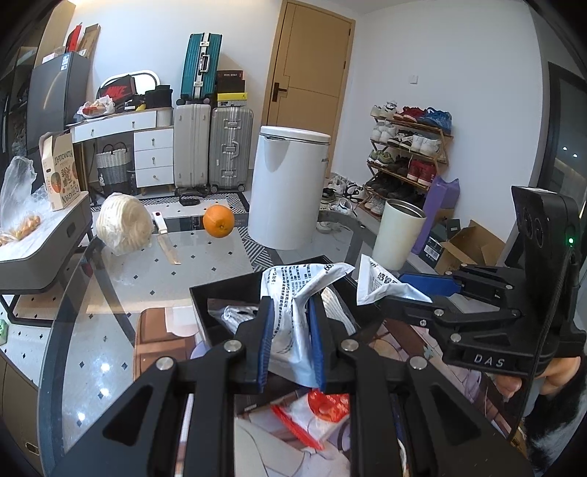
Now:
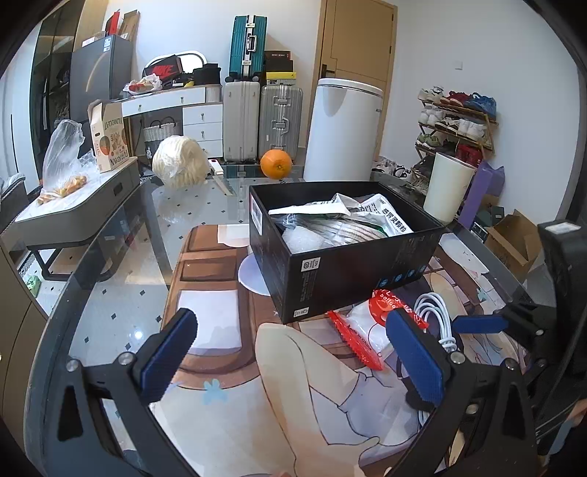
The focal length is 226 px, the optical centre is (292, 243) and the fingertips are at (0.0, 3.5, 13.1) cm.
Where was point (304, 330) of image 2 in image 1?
[253, 420]
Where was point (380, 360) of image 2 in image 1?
[321, 444]
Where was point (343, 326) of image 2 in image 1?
[286, 420]
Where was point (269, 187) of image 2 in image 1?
[204, 286]
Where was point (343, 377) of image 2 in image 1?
[291, 457]
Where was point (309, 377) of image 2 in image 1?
[263, 458]
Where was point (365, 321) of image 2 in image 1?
[304, 415]
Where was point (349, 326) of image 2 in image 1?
[291, 419]
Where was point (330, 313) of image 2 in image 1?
[274, 407]
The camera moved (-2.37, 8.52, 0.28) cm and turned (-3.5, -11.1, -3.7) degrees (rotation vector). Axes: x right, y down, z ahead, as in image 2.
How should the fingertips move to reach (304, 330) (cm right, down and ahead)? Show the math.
Match in image 1: (253, 420)
Lens distortion: too large to triangulate
Depth by eye ~ 17.6 cm
Right of the camera ~ 1.0 cm
Down from the camera ~ 7.1 cm
From the fingertips = (right, down, depth) - fingertips = (1.0, 7.1, 17.6) - (0.0, 3.5, 13.1) = (1.0, 3.6, 4.5) cm
Would the fingertips close on that exact spot? no
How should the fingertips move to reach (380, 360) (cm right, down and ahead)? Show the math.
Match in image 1: (321, 444)
Lens distortion: too large to triangulate
Depth by eye ~ 14.2 cm
Right of the camera ~ 6.6 cm
Down from the camera ~ 8.7 cm
From the fingertips = (right, down, depth) - fingertips = (6.6, 8.7, 14.2) - (0.0, 3.5, 13.1) = (6.6, 5.2, 1.1) cm
Would the fingertips close on that exact spot? no
